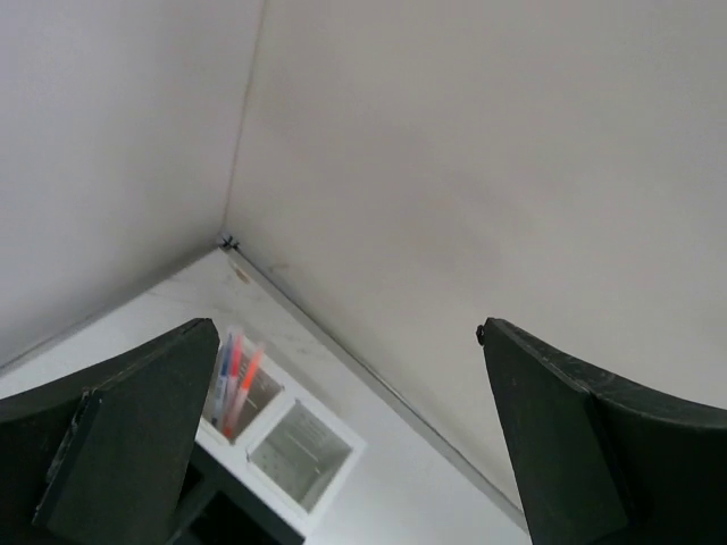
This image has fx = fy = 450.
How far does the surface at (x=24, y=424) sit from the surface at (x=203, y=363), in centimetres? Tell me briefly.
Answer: Just about 7.2 centimeters.
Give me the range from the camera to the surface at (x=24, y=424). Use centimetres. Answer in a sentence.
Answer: It's 6.7 centimeters away.
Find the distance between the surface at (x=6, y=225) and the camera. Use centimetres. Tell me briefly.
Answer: Roughly 39.0 centimeters from the viewpoint.
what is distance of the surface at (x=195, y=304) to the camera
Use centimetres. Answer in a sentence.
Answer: The depth is 60.5 centimeters.
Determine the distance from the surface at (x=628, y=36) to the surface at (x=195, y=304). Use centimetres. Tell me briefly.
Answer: Around 55.2 centimeters, point to point.
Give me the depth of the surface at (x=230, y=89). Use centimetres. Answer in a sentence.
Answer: The depth is 50.4 centimeters.
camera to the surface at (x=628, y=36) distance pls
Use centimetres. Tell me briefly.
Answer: Depth: 31.1 centimeters.
